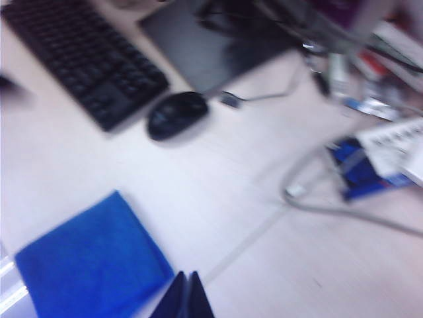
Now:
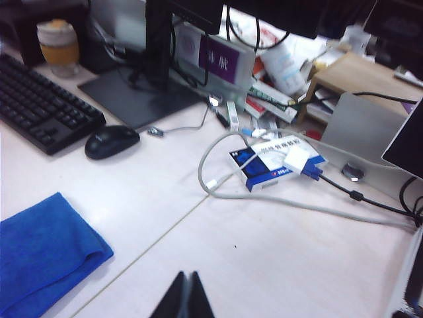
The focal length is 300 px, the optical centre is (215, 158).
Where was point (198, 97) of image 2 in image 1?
[288, 39]
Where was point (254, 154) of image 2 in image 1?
[359, 149]
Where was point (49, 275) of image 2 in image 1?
[109, 303]
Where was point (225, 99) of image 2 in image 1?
[328, 49]
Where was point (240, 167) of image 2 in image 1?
[338, 168]
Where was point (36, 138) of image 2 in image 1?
[90, 111]
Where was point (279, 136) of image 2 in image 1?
[400, 116]
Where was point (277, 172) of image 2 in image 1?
[392, 182]
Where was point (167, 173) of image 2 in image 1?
[241, 165]
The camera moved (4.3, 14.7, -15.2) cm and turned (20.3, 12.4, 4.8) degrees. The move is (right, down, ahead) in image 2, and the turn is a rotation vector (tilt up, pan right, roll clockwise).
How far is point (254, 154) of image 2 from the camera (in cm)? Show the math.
In image 1: (359, 149)
Lens distortion: small
With the camera's turn undone = (359, 149) rotated by (-20.3, -12.4, -4.8) degrees = (293, 246)
Parallax in y = 246 - 154 = 92 px
Pixels from centre = 246 - 158 = 88 px
Depth = (focal length * move down - pixels from centre * move ahead) / parallax = (300 * 14.7 - 88 * (-15.2)) / 92 = (4410 - (-1337.6)) / 92 = 5747.6 / 92 = 62.5 cm
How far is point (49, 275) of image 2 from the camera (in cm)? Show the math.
In image 1: (109, 303)
Lens distortion: small
With the camera's turn undone = (109, 303) rotated by (-20.3, -12.4, -4.8) degrees = (1, 523)
Parallax in y = 523 - 275 = 248 px
Pixels from centre = 523 - 158 = 365 px
Depth = (focal length * move down - pixels from centre * move ahead) / parallax = (300 * 14.7 - 365 * (-15.2)) / 248 = (4410 - (-5548)) / 248 = 9958 / 248 = 40.2 cm
